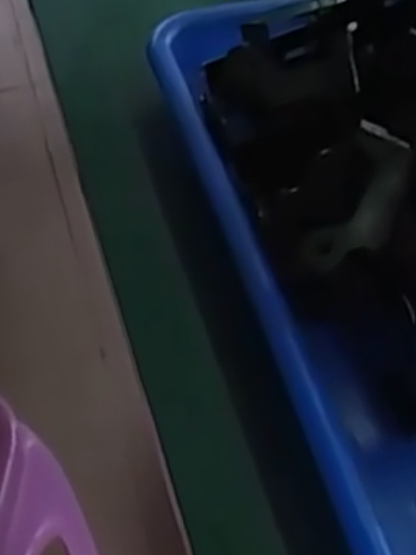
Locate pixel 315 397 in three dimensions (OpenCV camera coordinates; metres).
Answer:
(0.042, 0.047, 0.367)

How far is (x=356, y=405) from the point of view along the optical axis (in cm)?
36.2

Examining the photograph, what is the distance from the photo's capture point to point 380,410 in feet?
1.180

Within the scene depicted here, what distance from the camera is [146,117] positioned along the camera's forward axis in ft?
1.470

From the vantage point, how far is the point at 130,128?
17.67 inches

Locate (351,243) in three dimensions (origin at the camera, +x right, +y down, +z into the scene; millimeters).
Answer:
(50, -12, 324)

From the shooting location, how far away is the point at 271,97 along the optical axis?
1.262 ft

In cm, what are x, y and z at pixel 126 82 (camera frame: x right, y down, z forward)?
(-4.1, -9.9, 47.2)

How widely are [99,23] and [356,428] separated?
28.0 centimetres

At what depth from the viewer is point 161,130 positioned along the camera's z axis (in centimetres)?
44.1

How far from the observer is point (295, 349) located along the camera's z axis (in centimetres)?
35.9

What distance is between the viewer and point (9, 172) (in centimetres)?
154.9

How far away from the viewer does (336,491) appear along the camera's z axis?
377 millimetres
